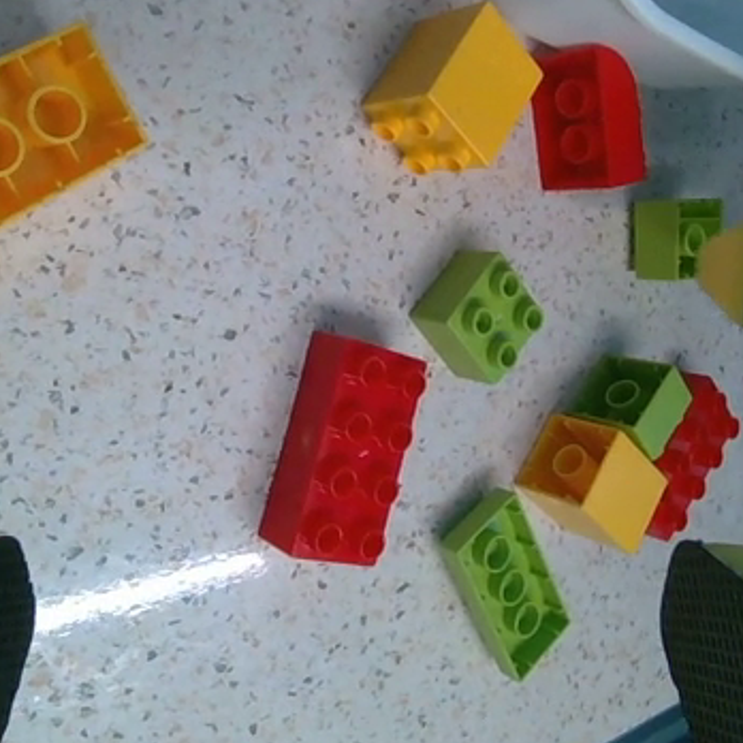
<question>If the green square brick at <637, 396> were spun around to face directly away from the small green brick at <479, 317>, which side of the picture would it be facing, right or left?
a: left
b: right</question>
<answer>b</answer>
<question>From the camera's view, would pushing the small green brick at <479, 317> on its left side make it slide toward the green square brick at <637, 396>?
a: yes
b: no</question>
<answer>a</answer>
